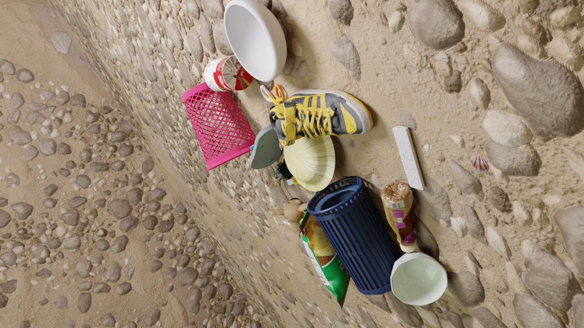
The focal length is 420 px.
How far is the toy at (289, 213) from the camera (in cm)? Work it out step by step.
Endpoints: (268, 210), (300, 236)
Physical size: about 12.2 cm
Size in pixels = sqrt((300 - 268)^2 + (236 - 210)^2) = 41 px
Distance = focal length * physical size / size in pixels = 420 * 12.2 / 41 = 125.0 cm
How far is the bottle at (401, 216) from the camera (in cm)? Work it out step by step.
Endpoints: (393, 182), (411, 252)
Physical size: about 14.7 cm
Size in pixels = sqrt((411 - 393)^2 + (252 - 182)^2) = 72 px
Distance = focal length * physical size / size in pixels = 420 * 14.7 / 72 = 85.8 cm
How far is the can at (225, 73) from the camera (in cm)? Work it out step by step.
Endpoints: (203, 77), (252, 77)
Physical size: about 12.6 cm
Size in pixels = 252 - 203 = 49 px
Distance = focal length * physical size / size in pixels = 420 * 12.6 / 49 = 108.0 cm
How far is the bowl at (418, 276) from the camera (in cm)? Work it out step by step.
Endpoints: (390, 279), (447, 279)
Physical size: about 12.2 cm
Size in pixels = 447 - 390 = 57 px
Distance = focal length * physical size / size in pixels = 420 * 12.2 / 57 = 89.9 cm
